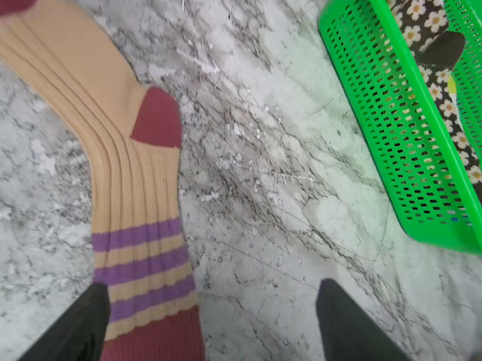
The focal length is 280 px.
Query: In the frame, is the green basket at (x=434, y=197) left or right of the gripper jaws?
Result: right
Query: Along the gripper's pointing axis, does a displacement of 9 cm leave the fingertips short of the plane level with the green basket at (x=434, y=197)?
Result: yes
